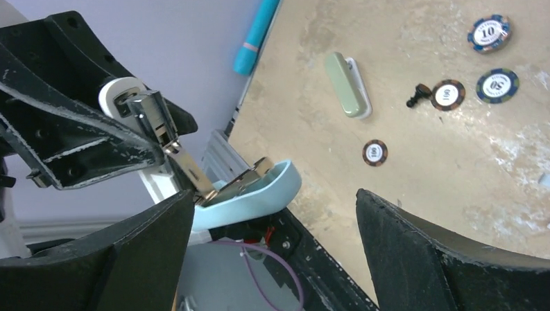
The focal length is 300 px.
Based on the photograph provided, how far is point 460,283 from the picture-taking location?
0.213 ft

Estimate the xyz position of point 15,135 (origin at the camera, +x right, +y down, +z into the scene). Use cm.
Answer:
(-15.5, -1.2, 17.8)

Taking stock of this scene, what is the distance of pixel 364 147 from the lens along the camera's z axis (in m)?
0.459

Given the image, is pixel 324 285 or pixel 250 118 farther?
pixel 250 118

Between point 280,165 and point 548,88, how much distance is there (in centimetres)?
32.4

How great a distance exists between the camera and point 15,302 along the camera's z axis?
5.1 centimetres

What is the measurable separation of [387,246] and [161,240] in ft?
0.267

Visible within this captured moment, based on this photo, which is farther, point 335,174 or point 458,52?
point 335,174

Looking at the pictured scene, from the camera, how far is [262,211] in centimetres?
15.8

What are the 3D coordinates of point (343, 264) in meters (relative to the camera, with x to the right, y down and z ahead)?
(0.109, 0.173, 0.472)

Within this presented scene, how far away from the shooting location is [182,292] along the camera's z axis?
2.777 feet

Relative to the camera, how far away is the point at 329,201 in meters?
0.504

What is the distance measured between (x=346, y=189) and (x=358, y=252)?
98mm

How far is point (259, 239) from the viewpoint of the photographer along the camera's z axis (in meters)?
0.605

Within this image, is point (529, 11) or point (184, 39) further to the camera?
point (184, 39)

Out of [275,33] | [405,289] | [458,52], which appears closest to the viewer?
[405,289]

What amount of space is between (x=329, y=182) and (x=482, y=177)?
220 millimetres

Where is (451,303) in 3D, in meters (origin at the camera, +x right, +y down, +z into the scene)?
(0.041, 0.034, 0.068)

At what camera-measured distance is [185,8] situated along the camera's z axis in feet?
1.976

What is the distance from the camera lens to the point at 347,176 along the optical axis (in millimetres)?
481

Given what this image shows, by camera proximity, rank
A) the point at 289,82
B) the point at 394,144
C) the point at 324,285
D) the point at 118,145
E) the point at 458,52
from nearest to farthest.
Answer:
the point at 118,145 → the point at 458,52 → the point at 394,144 → the point at 324,285 → the point at 289,82

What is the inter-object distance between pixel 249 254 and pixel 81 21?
0.528 metres

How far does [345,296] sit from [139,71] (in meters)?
0.572
